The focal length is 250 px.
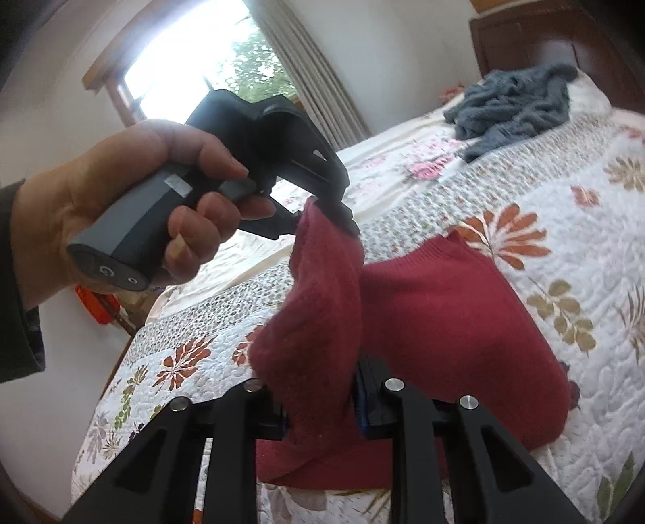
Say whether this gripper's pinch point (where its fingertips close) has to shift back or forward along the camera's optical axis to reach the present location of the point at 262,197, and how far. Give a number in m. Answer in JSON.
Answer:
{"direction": "forward", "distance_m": 0.043}

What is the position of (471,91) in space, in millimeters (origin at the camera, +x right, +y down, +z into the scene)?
(557, -691, 604)

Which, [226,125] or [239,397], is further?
[226,125]

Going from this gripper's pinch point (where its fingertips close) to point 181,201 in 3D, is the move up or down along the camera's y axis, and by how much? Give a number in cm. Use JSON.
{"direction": "up", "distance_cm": 7.2}

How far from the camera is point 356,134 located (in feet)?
4.876

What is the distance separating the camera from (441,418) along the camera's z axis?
6.3 cm

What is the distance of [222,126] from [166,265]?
97 mm

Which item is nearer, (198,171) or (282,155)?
(198,171)

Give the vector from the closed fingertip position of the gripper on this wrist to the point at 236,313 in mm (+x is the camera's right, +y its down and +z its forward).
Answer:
(-180, 43, 354)

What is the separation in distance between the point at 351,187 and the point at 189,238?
2.302ft

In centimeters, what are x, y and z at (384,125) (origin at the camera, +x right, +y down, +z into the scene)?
(44.5, -108.0, 151.1)

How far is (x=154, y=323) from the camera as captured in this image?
2.211ft

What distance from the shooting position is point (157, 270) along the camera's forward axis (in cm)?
9.8

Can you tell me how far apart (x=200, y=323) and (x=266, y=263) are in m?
0.221

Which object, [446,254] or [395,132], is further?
[395,132]

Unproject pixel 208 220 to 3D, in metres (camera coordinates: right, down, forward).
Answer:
(-0.058, -0.027, 0.112)

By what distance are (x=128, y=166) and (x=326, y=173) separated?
0.472ft

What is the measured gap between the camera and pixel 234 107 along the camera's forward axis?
0.399 feet

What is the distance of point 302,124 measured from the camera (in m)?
0.144

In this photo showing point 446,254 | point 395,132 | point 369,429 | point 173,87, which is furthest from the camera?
point 173,87

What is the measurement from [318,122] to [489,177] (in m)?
1.415

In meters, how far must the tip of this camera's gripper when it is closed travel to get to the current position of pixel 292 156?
0.127

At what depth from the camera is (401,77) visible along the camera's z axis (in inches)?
50.86

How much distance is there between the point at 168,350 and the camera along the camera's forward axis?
18.81 inches

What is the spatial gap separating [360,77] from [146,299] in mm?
2678

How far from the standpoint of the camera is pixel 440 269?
0.282 metres

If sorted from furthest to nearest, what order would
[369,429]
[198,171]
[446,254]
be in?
[446,254] > [198,171] > [369,429]
